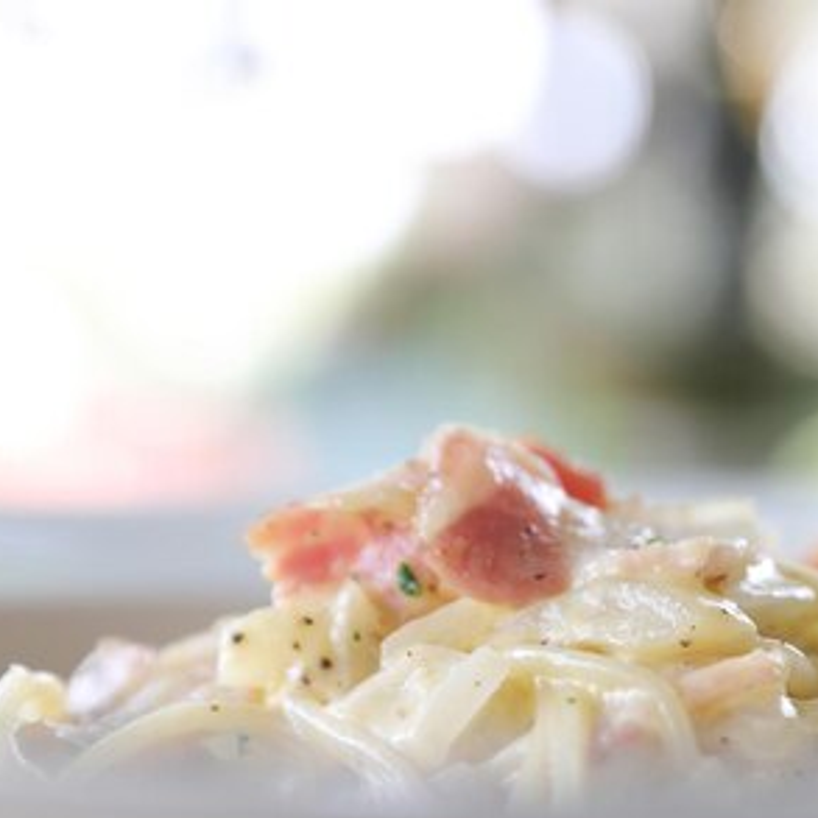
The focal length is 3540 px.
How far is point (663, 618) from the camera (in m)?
0.37
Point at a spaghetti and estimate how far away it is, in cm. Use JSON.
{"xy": [576, 663], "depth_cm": 35.9}
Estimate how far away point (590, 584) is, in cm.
37.3
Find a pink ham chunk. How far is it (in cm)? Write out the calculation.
Location: (434, 529)
Opposite edges: (255, 551), (590, 509)
Apparent size = sqrt((590 - 255)**2 + (551 - 509)**2) = 338 px
True size ~ 3.7 cm
Depth = focal length * true size / apparent size = 3540 * 3.7 / 338 = 38.8 cm
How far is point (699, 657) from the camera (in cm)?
36.1
